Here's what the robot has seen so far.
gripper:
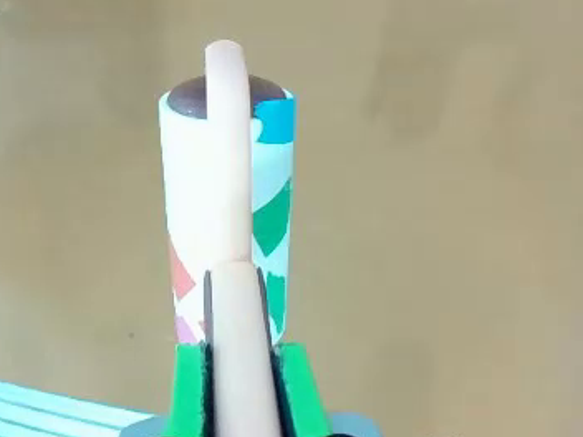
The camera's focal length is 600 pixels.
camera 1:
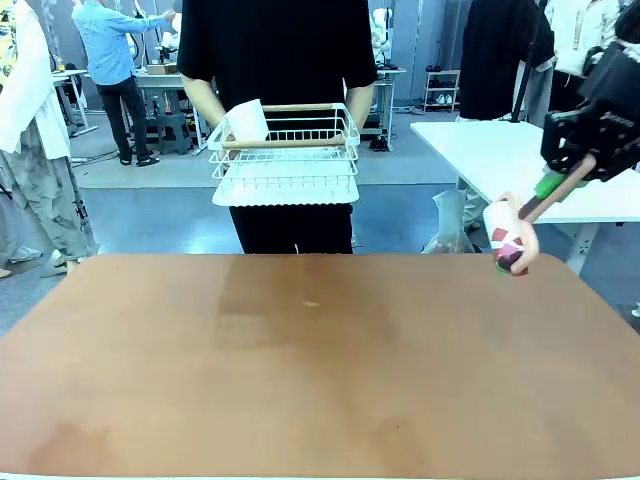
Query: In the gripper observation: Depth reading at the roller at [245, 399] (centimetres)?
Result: 13.6 centimeters
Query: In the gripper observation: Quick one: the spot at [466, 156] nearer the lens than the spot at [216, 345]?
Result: no
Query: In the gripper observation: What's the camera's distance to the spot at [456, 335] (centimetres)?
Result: 45.8 centimeters
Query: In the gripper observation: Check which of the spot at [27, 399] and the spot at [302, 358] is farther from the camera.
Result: the spot at [27, 399]
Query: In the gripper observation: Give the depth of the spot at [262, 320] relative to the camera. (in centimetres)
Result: 16.5 centimeters
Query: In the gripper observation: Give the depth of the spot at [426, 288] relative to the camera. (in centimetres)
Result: 45.8 centimeters
